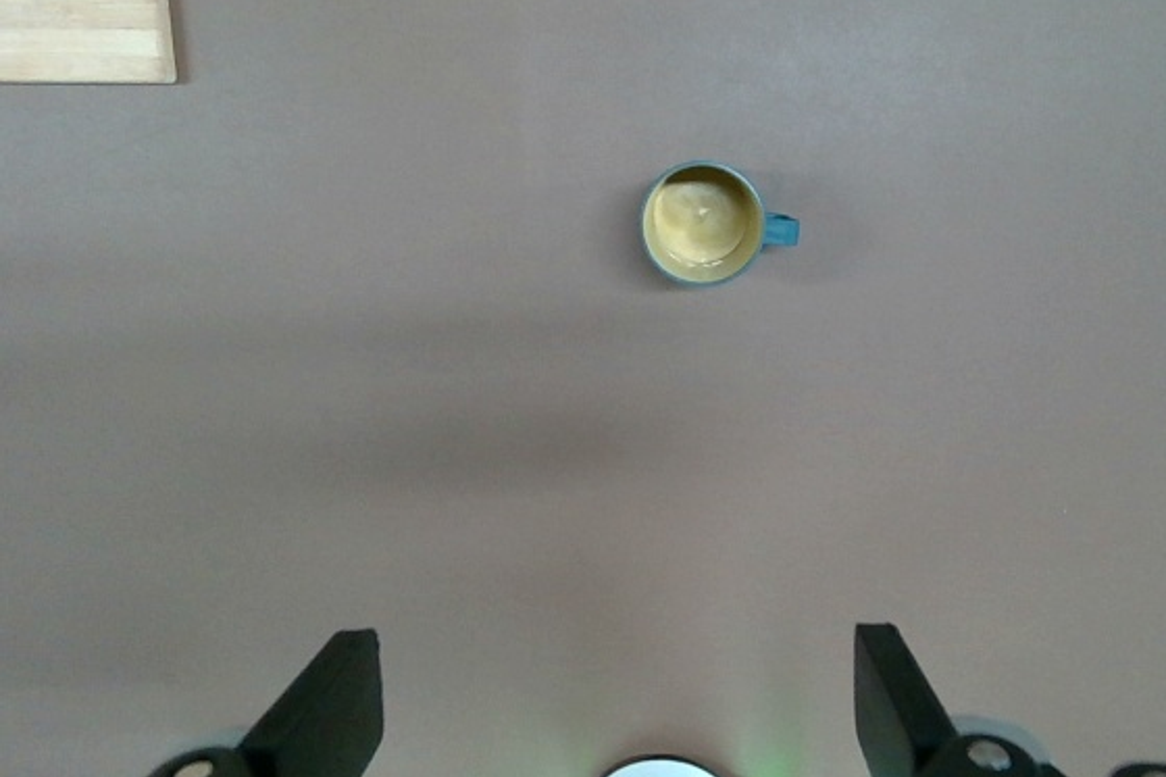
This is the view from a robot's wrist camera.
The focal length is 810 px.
How wide is the cup, so I know how far to open the claw?
=> 9.1 cm
Find the distance between the cutting board and the camera.
=> 59.3 cm
distance from the cup located at x=704, y=219 to the cutting board located at x=86, y=19?
=> 48.3 cm
